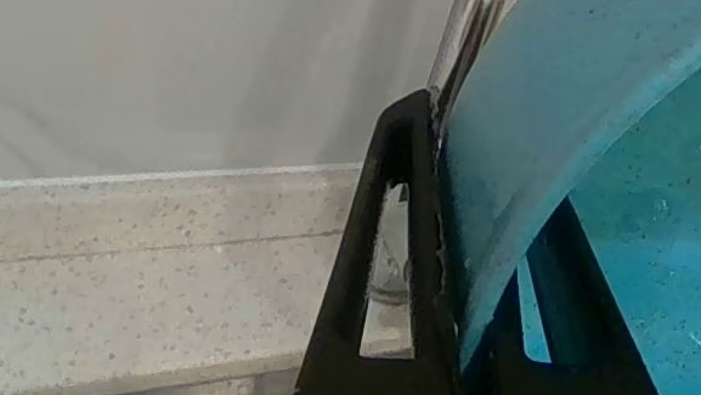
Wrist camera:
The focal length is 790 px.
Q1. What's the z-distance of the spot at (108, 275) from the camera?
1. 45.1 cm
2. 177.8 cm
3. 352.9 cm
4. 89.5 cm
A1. 1.

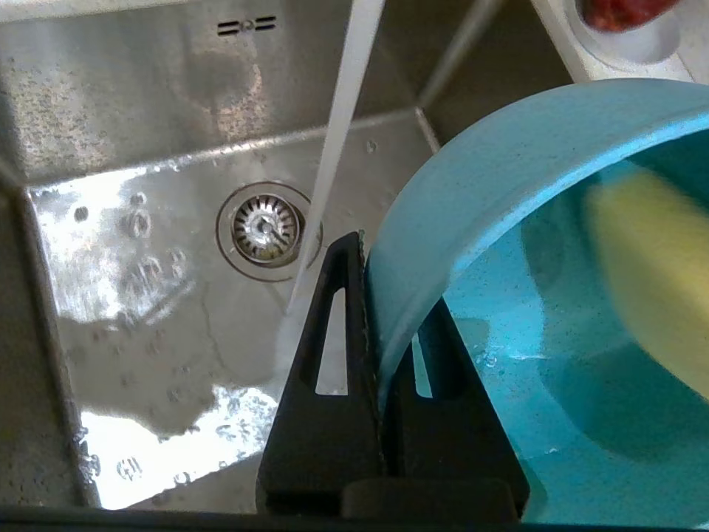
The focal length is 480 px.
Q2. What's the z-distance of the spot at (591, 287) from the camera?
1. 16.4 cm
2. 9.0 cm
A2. 1.

